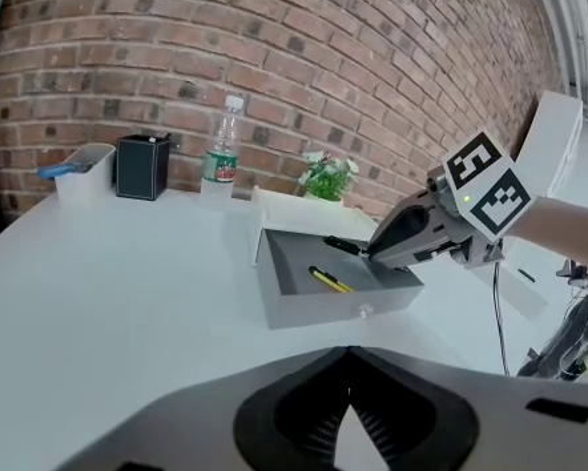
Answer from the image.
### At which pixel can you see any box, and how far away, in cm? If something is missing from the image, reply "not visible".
(314, 298), 20.0 cm

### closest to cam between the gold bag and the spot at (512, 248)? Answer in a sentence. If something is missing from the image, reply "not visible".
not visible

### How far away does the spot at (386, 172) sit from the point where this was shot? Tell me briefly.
Close to 62.6 cm.

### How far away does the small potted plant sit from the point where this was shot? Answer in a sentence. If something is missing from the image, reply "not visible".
I'd estimate 45.7 cm.

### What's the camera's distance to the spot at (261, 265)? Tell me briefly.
About 27.2 cm from the camera.

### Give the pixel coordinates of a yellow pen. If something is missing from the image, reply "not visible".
(331, 278)

